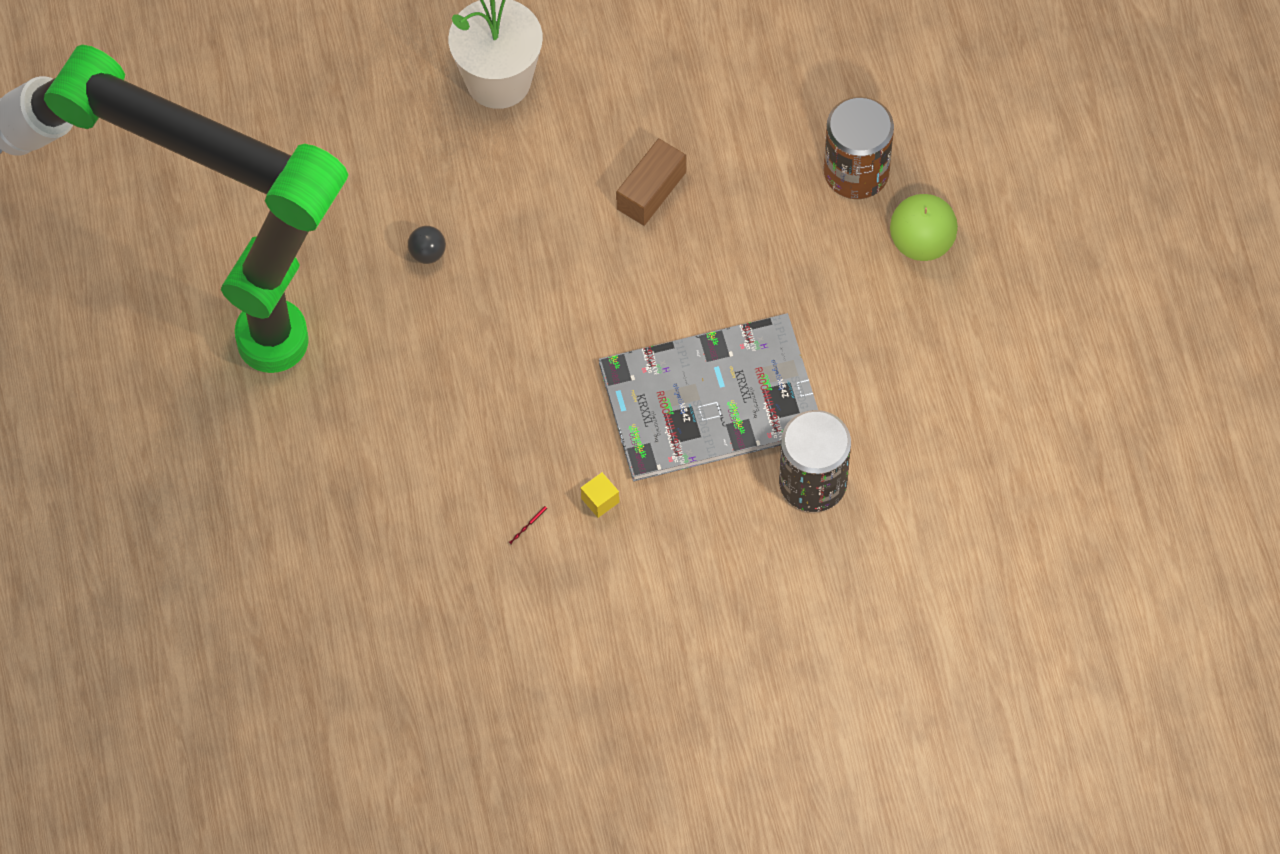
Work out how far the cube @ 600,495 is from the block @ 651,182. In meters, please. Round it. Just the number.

0.4

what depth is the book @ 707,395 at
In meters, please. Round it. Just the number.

4.6

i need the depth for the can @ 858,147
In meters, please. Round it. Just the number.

4.6

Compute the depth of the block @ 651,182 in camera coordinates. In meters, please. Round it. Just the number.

4.6

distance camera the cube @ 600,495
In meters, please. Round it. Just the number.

4.5

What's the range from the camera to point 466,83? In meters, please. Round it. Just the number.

4.7

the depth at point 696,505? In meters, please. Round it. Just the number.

4.5

